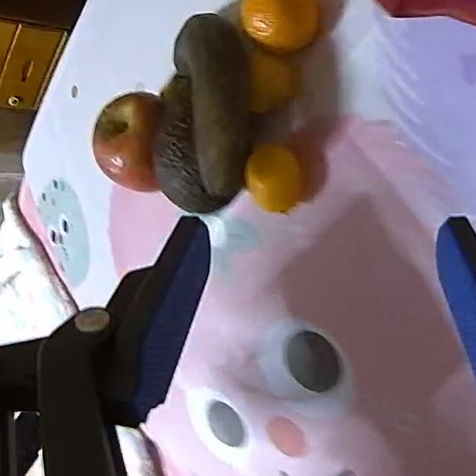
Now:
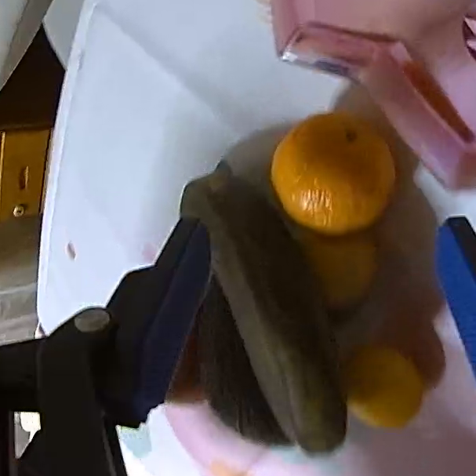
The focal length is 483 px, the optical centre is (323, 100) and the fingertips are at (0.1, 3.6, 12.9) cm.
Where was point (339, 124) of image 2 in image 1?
out of view
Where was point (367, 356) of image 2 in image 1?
[270, 148]
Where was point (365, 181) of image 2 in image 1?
[295, 16]
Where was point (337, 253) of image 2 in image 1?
[268, 65]
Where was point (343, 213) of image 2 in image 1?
[277, 33]
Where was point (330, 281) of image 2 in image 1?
[259, 88]
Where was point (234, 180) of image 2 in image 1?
[218, 18]
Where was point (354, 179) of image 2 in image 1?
[289, 13]
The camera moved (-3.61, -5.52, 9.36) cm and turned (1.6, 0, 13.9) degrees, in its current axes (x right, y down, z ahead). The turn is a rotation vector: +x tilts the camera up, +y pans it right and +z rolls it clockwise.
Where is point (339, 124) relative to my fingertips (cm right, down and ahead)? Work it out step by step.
In image 1: out of view, so can't triangulate
Estimated depth ≈ 15.3 cm
Right of the camera = (x − centre x) × depth ÷ focal length = (339 − 323) × 15.3 ÷ 483 = 0.5 cm
Down from the camera = (y − centre y) × depth ÷ focal length = (124 − 100) × 15.3 ÷ 483 = 0.8 cm
Offset = (right, down, depth) − fingertips = (0.5, 0.8, 15.3) − (0.1, 3.6, 12.9) = (0.4, -2.8, 2.4) cm
Between the fingers? no
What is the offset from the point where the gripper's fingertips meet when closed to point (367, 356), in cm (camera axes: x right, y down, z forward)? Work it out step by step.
In image 1: (270, 148)
Lens distortion: too large to triangulate
Estimated depth ≈ 15.8 cm
Right of the camera ≈ 1.6 cm
Down from the camera ≈ 9.3 cm
Offset = (right, down, depth) − fingertips = (1.6, 9.3, 15.8) − (0.1, 3.6, 12.9) = (1.5, 5.7, 2.9) cm
Between the fingers? no
